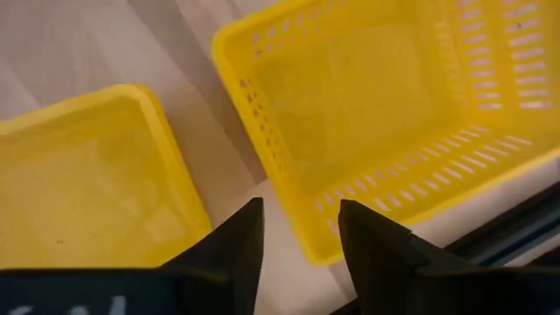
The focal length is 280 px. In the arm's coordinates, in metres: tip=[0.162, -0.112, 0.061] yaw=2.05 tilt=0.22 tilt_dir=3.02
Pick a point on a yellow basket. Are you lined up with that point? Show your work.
Yellow basket: at (101, 209)
Spot straight below the gripper: (284, 173)
Gap right in the picture ≈ -0.109 m
Gap up in the picture ≈ -0.022 m
Picture right, in the arm's axes = (cos(yaw), sin(yaw)) = (cos(2.05), sin(2.05)) = (-0.461, 0.887)
Picture up, in the arm's axes = (-sin(yaw), cos(yaw)) = (-0.887, -0.461)
Move = gap right × picture right + gap up × picture up = -0.109 × (-0.461, 0.887) + (-0.022) × (-0.887, -0.461) = (0.070, -0.087) m
New position = tip + move = (0.162, -0.112) + (0.070, -0.087) = (0.232, -0.199) m
Distance to move = √(0.070² + (-0.087)²) = 0.112 m
Lined up (within 0.02 m)? 0.112 ≥ 0.02, so no
